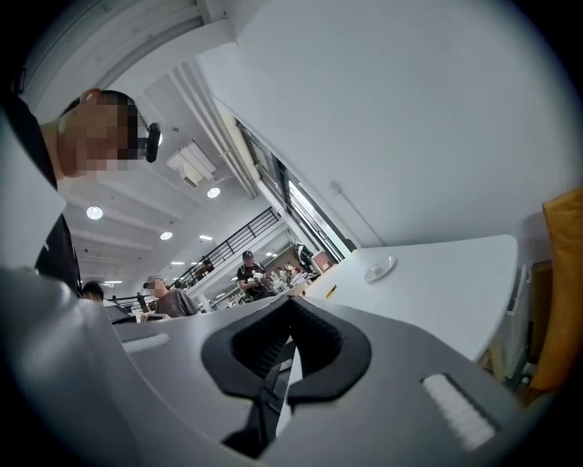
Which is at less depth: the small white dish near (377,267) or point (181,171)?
small white dish near (377,267)

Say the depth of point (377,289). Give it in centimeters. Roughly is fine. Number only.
45

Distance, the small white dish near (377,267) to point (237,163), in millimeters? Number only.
4986

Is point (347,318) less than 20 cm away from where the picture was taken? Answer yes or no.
Yes

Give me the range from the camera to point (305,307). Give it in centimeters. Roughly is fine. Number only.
9

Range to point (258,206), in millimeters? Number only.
5456

